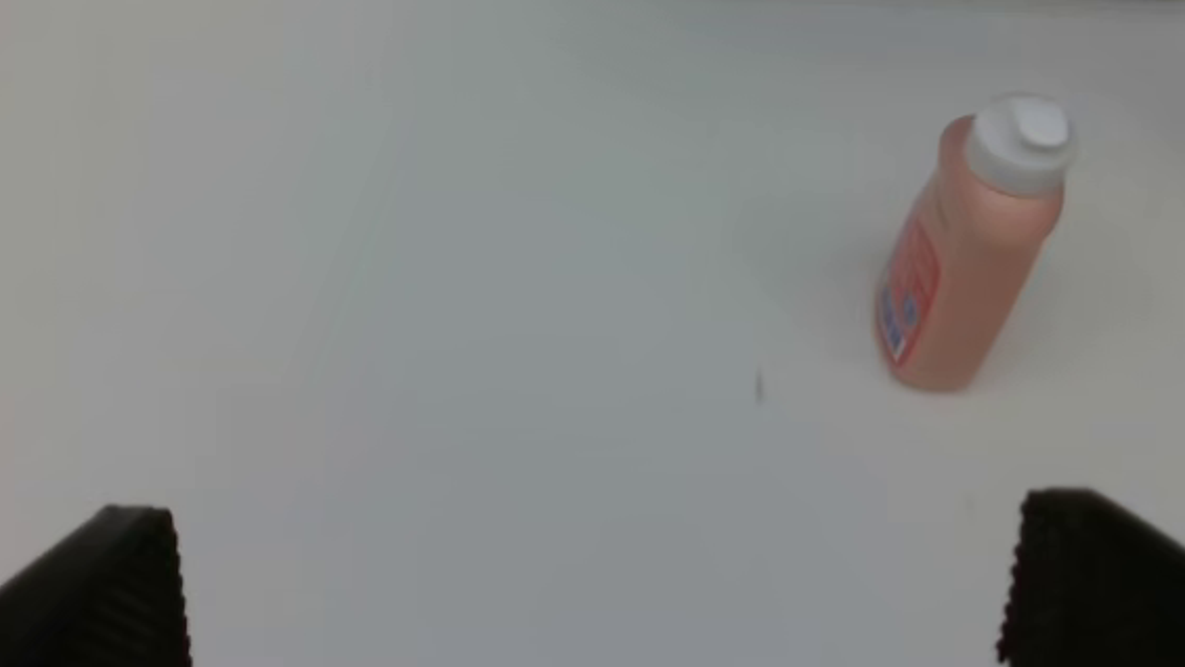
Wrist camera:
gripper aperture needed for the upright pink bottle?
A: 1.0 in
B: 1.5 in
B
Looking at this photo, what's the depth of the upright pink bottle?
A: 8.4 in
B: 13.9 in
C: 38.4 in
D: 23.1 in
B
